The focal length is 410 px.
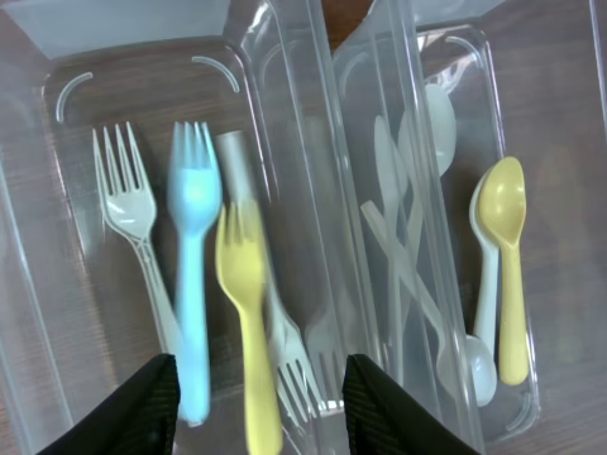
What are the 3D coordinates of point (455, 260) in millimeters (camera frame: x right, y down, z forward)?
(102, 23, 287)

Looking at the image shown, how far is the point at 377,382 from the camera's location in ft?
0.256

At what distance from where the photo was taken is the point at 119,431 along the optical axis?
0.059m

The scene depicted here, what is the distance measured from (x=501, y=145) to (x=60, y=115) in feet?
0.902

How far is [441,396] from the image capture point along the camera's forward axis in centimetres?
29.3

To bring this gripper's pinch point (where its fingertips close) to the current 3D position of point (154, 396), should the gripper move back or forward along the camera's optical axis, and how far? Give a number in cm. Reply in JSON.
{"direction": "back", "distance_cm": 2.1}

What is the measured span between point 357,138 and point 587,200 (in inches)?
7.19

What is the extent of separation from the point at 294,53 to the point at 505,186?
0.504ft

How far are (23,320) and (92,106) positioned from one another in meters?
0.124

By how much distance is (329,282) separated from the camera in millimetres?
262

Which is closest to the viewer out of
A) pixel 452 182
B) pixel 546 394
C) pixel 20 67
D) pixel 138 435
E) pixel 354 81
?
pixel 138 435

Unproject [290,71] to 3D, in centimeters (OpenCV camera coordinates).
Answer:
(-0.8, -9.2, 24.2)

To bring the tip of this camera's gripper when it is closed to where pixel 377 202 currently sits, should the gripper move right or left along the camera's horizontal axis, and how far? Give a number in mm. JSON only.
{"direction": "right", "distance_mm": 56}

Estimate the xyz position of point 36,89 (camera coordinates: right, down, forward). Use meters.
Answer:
(-0.141, -0.073, 0.204)

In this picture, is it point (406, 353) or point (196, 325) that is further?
point (406, 353)

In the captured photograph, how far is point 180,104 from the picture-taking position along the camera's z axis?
226mm

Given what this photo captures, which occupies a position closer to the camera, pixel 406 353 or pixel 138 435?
pixel 138 435

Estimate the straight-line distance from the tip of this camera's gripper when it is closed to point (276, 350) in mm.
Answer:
164

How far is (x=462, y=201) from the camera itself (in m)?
0.284

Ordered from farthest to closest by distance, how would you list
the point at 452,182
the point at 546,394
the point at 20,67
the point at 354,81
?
the point at 546,394 → the point at 452,182 → the point at 354,81 → the point at 20,67

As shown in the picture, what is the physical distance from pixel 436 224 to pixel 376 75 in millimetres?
104

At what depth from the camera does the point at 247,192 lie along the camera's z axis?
24.1 cm

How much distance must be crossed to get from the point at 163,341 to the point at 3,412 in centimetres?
9.6

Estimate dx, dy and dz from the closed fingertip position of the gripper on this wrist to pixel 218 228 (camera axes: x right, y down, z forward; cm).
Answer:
(-4.0, -3.4, 14.1)

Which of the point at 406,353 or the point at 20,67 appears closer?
the point at 20,67

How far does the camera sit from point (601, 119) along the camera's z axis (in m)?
0.309

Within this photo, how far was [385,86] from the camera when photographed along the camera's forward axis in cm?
25.9
